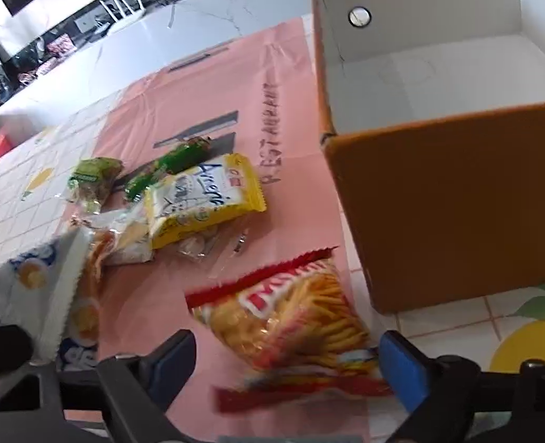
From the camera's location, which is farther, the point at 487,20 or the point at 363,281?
the point at 487,20

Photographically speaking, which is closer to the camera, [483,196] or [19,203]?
[483,196]

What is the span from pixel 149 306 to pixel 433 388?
22.3 cm

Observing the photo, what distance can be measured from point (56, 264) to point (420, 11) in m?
0.383

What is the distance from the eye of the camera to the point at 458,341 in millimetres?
176

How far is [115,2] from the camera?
167.0 cm

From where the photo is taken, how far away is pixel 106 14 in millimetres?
1732

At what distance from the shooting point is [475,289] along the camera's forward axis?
18.1 cm

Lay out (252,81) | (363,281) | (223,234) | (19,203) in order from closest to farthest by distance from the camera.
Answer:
(363,281) → (223,234) → (252,81) → (19,203)

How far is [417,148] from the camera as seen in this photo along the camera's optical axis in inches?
4.77

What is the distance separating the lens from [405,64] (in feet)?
1.162

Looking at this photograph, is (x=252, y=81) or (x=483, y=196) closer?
(x=483, y=196)

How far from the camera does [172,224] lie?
259mm

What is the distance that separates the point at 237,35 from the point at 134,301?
1649 mm

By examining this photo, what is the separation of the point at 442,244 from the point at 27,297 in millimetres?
180

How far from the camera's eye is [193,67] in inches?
21.12

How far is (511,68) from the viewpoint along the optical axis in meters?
0.301

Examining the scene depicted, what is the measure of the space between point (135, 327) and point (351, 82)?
0.945 feet

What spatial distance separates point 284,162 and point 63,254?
0.198 metres

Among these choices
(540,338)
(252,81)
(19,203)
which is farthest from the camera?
(19,203)

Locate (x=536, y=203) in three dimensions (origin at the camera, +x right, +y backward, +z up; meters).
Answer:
(0.105, -0.133, 0.009)

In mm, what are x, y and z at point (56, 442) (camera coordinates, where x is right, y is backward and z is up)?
(-39, -54, -38)

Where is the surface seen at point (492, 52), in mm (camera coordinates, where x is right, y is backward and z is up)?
(217, -325, 173)
